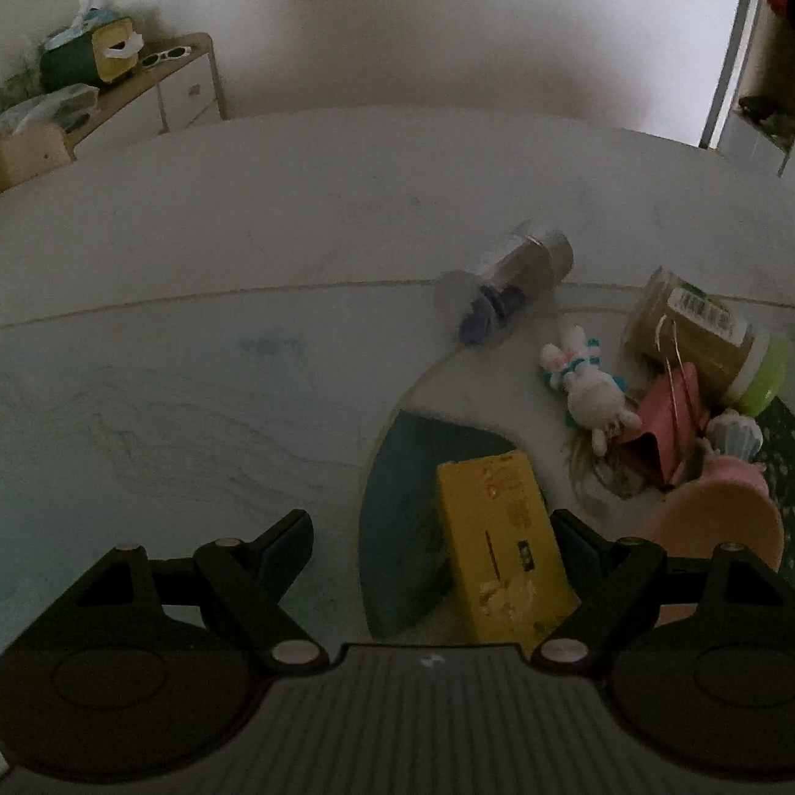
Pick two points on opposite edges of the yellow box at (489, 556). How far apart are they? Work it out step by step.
Actual span: about 3.3 cm
Edges: (452, 570), (553, 535)
Span in the image = sqrt((553 - 452)^2 + (570 - 535)^2) = 107 px
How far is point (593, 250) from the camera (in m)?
0.275
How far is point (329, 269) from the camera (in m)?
0.252
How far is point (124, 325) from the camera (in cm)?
22.6
